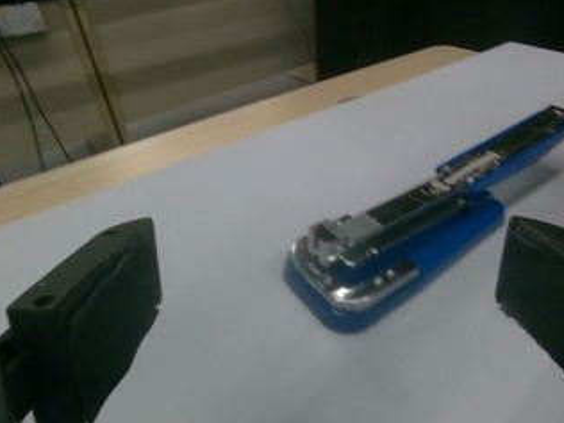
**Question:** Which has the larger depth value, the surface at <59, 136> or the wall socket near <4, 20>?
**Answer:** The surface at <59, 136>

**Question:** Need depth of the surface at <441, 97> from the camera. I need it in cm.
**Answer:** 37.5 centimeters

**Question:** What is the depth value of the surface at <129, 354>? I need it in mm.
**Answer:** 79 millimeters

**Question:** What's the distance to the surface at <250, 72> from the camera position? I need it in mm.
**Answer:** 1539 millimeters

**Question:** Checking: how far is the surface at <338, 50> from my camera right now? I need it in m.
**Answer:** 1.341 meters

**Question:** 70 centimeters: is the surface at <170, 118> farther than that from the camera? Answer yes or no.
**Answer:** Yes

